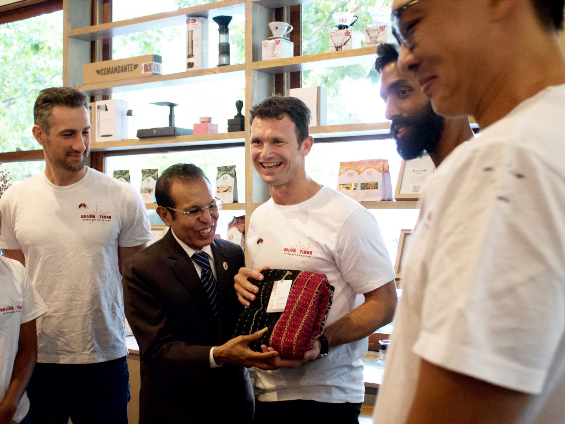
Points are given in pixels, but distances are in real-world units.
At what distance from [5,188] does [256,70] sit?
2.21 m

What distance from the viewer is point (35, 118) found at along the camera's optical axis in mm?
2516

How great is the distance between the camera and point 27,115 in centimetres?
450

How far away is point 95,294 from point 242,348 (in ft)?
3.65

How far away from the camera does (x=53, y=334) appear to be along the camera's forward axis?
7.70 ft

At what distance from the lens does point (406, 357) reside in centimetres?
59

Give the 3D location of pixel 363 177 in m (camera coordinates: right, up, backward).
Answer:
(0.47, 0.20, -2.93)

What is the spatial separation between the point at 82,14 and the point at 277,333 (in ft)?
11.5

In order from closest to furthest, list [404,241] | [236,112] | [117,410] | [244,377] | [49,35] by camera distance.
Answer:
[244,377]
[117,410]
[404,241]
[236,112]
[49,35]

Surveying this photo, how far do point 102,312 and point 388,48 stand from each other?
5.77 feet

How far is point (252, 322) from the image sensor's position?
5.45ft

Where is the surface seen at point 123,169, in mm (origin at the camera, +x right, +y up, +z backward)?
(-1295, 348, -4082)

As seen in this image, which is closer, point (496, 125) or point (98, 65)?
point (496, 125)

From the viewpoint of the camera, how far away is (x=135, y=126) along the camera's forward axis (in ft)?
12.8

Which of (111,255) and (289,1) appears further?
(289,1)

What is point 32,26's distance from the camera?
14.5ft

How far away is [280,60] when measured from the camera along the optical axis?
309 cm

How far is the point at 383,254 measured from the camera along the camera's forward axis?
5.85ft

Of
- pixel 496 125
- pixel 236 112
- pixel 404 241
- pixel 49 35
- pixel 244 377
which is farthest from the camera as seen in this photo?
pixel 49 35

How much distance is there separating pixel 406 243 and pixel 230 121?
1.37 m

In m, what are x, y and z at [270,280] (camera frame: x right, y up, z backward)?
(-0.04, -0.23, -1.70)

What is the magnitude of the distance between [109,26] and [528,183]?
3.85 m
